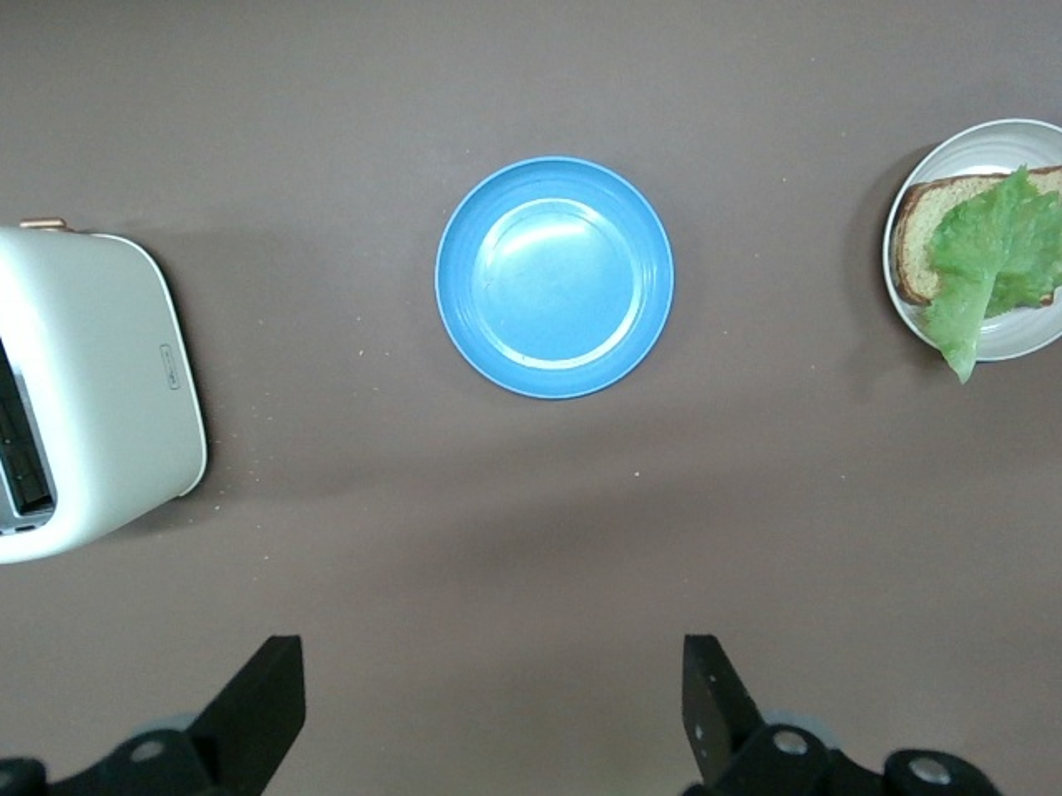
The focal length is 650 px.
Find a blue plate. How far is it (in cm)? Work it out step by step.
Location: (555, 269)
Edges: (555, 158), (555, 397)
Size in pixels = 397 − 158 = 239 px
Actual size ≈ 19.9 cm
Depth = focal length × actual size / size in pixels = 650 × 19.9 / 239 = 54.1 cm
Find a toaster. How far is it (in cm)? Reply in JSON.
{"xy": [102, 422], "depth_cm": 43.6}
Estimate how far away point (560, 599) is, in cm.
61.2
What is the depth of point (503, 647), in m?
0.619
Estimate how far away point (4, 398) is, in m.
0.418
